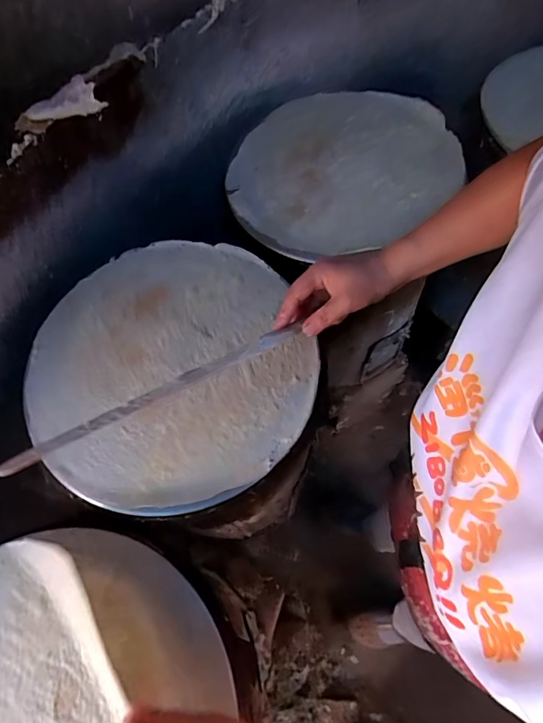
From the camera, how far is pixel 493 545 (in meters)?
0.273

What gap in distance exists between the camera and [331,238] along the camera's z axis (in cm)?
66.8

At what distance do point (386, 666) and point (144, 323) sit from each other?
1.131 m

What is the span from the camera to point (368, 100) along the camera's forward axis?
2.531 feet

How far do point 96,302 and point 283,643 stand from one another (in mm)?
788

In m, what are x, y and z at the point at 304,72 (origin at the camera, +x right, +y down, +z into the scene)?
(0.067, -0.591, 0.900)

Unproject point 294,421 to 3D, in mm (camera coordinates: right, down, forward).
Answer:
(28, 73, 534)

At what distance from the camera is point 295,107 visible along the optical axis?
790mm

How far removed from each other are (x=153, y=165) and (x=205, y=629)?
2.394 ft

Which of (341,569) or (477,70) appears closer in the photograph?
(477,70)

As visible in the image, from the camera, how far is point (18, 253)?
629 mm

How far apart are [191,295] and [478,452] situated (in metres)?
0.428

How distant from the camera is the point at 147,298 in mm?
604

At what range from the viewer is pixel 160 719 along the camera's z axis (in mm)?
333

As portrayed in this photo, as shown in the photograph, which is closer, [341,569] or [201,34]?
[201,34]

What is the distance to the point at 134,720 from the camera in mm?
324

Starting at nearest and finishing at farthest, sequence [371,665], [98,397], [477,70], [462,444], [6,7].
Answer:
[462,444], [98,397], [6,7], [477,70], [371,665]

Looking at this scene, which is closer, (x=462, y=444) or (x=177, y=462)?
(x=462, y=444)

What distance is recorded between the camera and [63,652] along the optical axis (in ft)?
1.429

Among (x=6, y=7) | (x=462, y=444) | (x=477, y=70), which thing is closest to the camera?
(x=462, y=444)

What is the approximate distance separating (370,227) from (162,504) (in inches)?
19.13

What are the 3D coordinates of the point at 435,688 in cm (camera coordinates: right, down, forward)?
(42.0, 84.0, 113.1)

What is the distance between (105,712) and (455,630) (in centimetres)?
33.4
